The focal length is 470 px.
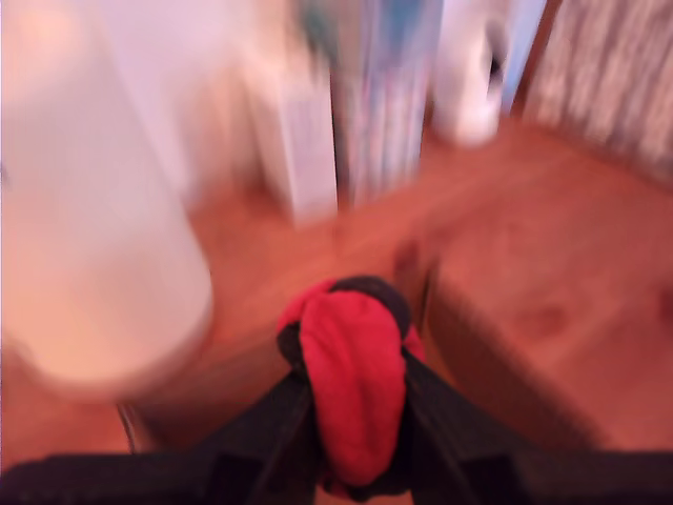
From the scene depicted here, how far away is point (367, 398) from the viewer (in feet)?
0.294

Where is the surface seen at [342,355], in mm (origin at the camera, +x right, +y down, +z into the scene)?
(0, 19, 90)

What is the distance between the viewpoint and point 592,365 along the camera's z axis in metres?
0.391

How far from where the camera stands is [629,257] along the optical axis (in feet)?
1.567

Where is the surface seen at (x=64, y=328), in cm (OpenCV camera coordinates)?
(-17.7, 4.6, 30.7)

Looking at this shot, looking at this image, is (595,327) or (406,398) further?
(595,327)

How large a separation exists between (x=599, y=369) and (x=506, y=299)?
9.5 centimetres

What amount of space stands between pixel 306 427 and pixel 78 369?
0.308 m

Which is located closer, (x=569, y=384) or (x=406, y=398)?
(x=406, y=398)

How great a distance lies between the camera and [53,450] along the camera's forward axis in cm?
36.4

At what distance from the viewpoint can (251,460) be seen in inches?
2.78

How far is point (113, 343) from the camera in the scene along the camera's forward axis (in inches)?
13.09

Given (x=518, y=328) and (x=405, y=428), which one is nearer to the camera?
(x=405, y=428)

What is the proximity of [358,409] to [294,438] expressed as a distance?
0.042 feet

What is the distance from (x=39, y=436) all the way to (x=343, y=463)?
38.2 cm

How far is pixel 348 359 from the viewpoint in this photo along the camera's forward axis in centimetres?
9.0

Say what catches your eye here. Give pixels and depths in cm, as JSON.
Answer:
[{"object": "red-and-black footbag", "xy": [352, 395], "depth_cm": 8.9}]

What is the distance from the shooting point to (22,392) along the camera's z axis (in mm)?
402
